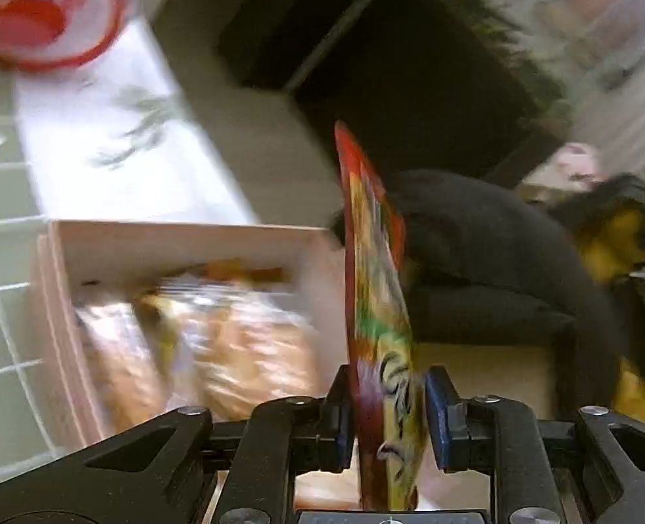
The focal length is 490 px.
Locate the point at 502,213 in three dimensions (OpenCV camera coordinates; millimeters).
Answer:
(235, -64, 616)

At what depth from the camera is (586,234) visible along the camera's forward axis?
5.493ft

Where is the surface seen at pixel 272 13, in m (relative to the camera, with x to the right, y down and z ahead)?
(-0.252, -1.109, 2.014)

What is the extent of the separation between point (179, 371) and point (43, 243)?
9.6 cm

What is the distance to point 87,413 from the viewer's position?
0.183 m

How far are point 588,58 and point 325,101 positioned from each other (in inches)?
48.26

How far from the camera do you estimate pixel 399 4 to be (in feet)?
6.375

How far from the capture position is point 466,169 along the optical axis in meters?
1.881

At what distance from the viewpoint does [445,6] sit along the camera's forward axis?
1804 mm

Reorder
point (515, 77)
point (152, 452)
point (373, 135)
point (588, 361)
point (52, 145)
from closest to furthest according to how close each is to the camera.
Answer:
1. point (152, 452)
2. point (52, 145)
3. point (588, 361)
4. point (515, 77)
5. point (373, 135)

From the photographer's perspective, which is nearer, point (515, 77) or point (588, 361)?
point (588, 361)

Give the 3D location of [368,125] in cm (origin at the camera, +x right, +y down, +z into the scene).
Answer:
(19.8, -61.5, 215.4)

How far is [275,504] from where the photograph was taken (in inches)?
2.58

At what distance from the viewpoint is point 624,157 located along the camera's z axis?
372.2cm

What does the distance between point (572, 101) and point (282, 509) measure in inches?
78.49

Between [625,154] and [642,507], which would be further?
[625,154]

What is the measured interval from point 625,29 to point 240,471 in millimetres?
3279

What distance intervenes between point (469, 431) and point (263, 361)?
0.163 meters

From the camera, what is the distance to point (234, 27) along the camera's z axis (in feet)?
7.101

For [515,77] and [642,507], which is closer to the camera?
[642,507]

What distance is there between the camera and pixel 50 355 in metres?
0.216

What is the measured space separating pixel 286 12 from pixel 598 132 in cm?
327.0

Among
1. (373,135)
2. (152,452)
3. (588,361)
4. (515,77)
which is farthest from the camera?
(373,135)
